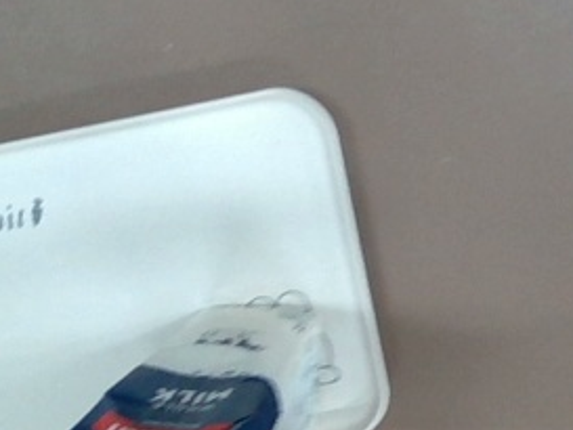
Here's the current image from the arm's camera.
Input: What's the z-distance of the tray near (116, 261) from the camera? Tell me briefly.
Output: Looks like 50.2 centimetres.
Input: Pixel (124, 116) is less than 100 centimetres from camera, true?
Output: yes
Input: How far is it from pixel (345, 206) over to pixel (89, 227)? Tell me briefly.
Output: About 15.5 centimetres.
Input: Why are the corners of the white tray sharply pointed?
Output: The visible corners are rounded.
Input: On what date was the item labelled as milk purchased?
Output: The purchase date of that item cannot be determined from the photo.
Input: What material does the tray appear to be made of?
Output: It appears to be plastic.
Input: Pixel (345, 206) — depth? Tell me briefly.
Output: Estimated at 46.8 centimetres.
